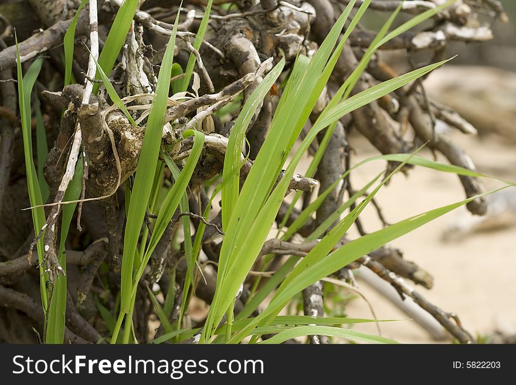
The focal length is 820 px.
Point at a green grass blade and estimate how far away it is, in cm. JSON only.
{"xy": [268, 174], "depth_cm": 83.6}
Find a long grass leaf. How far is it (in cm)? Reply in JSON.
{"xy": [144, 174], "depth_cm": 85.6}
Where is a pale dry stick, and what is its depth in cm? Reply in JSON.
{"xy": [200, 65], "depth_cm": 94.0}
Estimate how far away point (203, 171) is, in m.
1.00
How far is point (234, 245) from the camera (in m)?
0.85
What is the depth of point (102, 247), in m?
1.05
